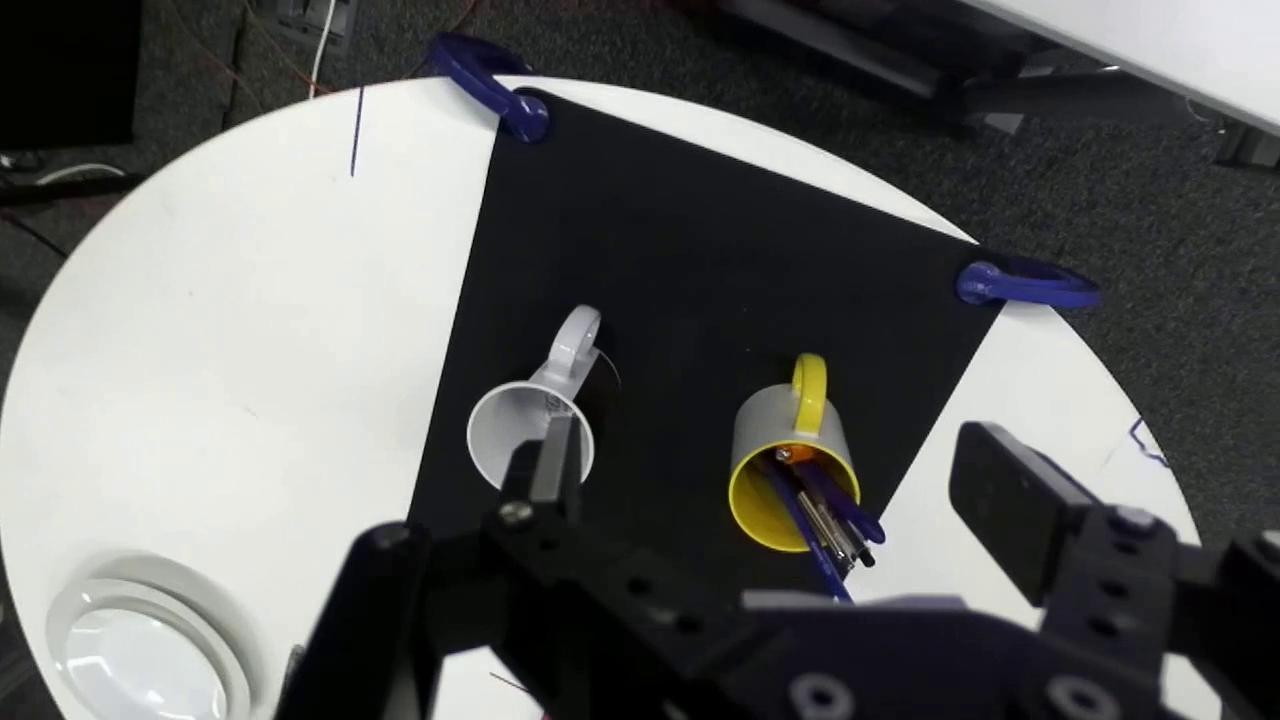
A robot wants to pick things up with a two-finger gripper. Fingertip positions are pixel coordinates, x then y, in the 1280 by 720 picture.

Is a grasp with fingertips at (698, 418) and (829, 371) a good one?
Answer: No

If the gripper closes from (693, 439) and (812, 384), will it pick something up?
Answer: No

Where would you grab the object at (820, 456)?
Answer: [[726, 474], [855, 436]]

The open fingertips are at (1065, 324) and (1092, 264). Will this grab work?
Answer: Yes

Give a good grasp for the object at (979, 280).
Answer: [[1018, 312], [1039, 258]]

